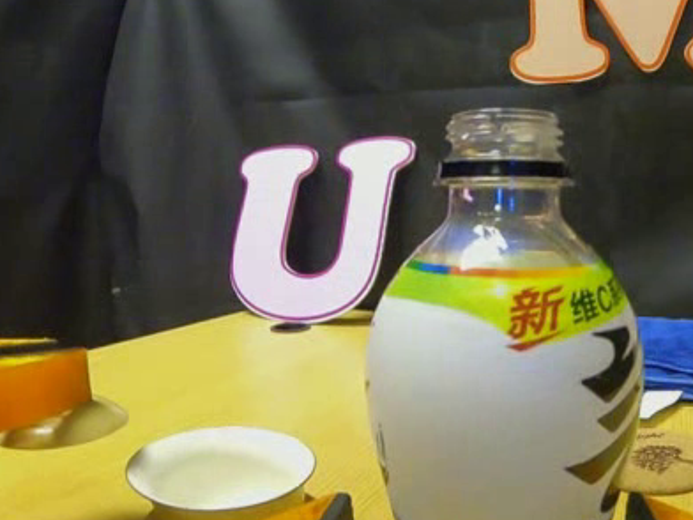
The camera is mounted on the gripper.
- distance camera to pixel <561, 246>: 3.8 in
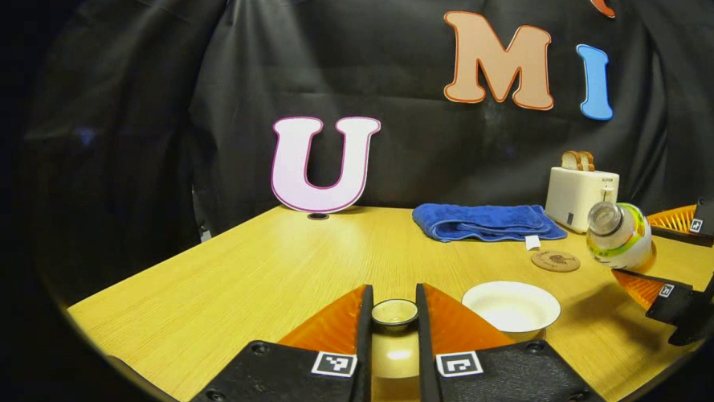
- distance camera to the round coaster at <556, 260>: 12.4 in
